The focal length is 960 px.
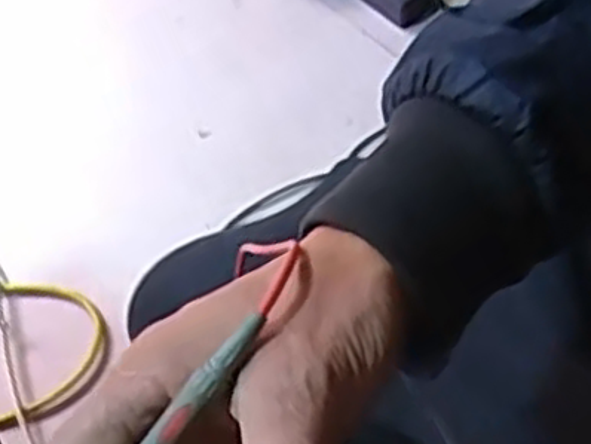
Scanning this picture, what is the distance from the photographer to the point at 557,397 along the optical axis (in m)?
0.475

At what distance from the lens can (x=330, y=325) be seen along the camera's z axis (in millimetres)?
299

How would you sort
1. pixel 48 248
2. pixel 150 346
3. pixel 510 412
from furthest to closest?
1. pixel 48 248
2. pixel 510 412
3. pixel 150 346

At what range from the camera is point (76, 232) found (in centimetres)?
108.5

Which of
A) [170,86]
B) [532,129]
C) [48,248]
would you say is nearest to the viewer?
[532,129]

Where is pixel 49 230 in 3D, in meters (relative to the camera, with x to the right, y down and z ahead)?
(-0.270, 0.010, 1.088)

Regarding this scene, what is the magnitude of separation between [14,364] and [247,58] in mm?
453

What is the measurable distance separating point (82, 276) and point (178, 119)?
0.747 ft

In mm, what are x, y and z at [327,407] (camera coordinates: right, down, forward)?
(10, 55, 285)

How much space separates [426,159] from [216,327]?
103 millimetres

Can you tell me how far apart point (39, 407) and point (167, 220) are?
23.9 cm

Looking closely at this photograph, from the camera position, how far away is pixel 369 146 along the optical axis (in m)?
1.088

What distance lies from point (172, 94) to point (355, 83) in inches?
8.80

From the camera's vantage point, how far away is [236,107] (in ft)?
3.799

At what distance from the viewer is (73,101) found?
1.192m

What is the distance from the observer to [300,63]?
1.167m

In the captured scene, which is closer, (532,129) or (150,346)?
(150,346)

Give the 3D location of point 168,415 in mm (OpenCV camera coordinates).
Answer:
(-38, 58, 294)

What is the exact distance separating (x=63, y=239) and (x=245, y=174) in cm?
21.3

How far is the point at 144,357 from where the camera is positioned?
0.307m

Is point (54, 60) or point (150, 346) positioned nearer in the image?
point (150, 346)

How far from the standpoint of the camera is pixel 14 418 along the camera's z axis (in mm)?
977

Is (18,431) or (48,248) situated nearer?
(18,431)
